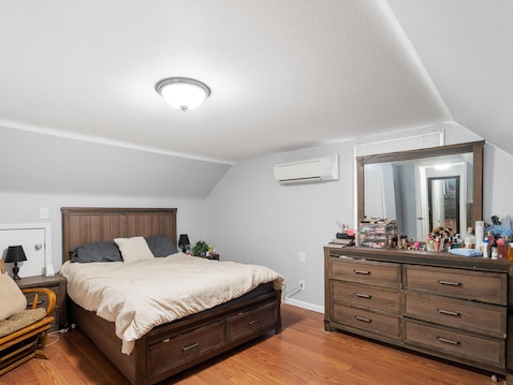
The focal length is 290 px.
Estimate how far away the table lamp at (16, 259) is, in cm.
318.2
